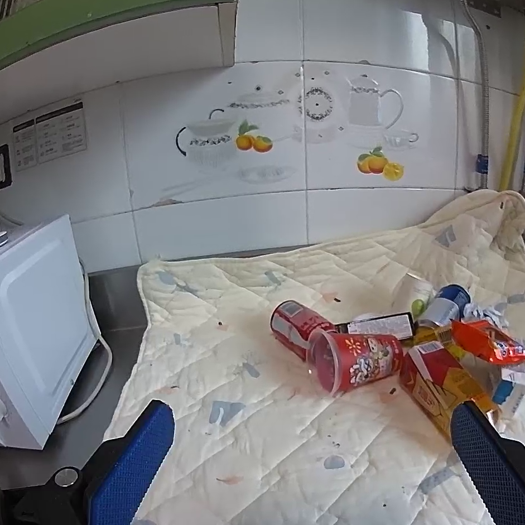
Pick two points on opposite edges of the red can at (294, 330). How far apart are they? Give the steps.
True size: about 6.7 cm
Edge pixels: (284, 343), (312, 310)
Size in pixels = sqrt((312 - 284)^2 + (343 - 310)^2) = 43 px
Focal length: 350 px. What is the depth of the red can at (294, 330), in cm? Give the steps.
Depth = focal length * true size / size in pixels = 350 * 6.7 / 43 = 54.5 cm
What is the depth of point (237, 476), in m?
0.332
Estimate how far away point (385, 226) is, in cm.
68.1
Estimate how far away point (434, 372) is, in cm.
39.0
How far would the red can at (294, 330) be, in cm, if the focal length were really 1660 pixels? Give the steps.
Depth = focal length * true size / size in pixels = 1660 * 6.7 / 43 = 258.7 cm
